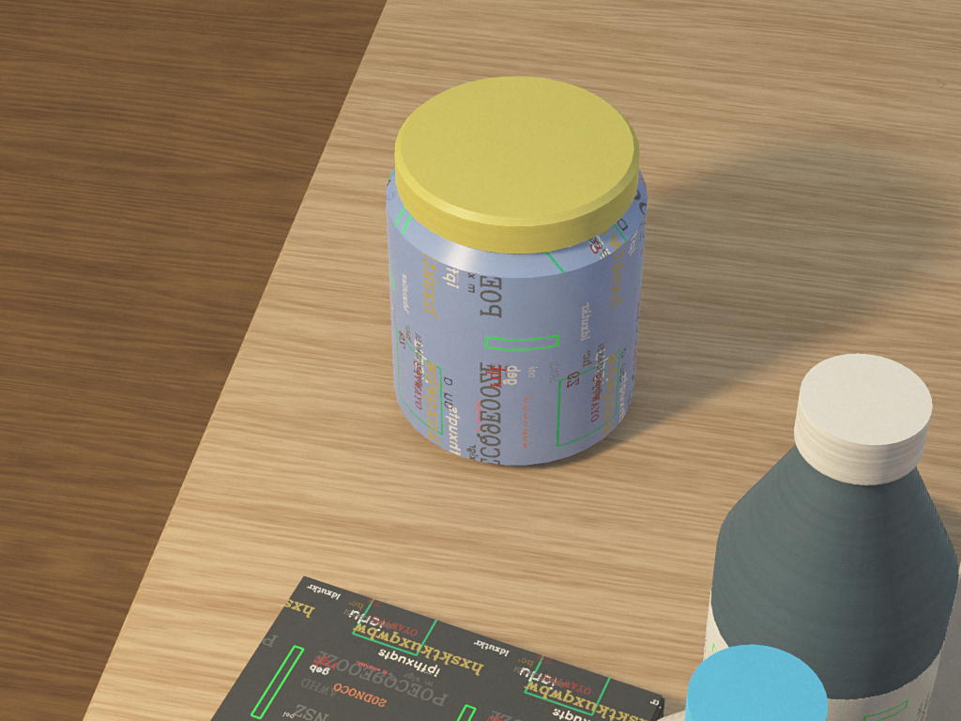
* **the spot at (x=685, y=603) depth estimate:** 26 inches
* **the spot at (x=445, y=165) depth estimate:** 25 inches
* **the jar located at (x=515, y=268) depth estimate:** 25 inches
